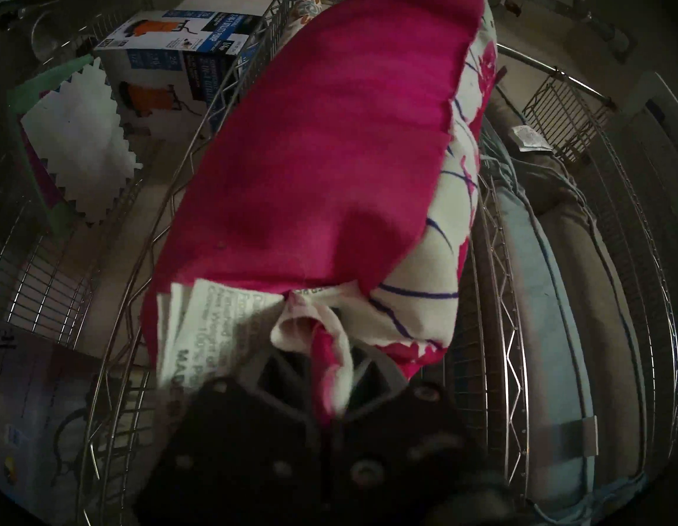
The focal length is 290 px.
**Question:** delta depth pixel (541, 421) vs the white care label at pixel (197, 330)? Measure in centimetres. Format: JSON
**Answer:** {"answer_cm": 15.4}

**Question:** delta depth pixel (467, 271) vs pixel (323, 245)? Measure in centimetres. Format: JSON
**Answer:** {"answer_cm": 27.8}

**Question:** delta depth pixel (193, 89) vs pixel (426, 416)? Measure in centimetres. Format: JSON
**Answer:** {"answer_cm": 45.0}

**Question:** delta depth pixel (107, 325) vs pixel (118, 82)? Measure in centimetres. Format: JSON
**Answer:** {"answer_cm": 16.3}

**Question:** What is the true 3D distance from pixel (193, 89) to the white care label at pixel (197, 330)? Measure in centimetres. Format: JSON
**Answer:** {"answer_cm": 61.7}

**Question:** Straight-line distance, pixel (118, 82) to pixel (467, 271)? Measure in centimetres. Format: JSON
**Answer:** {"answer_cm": 76.9}

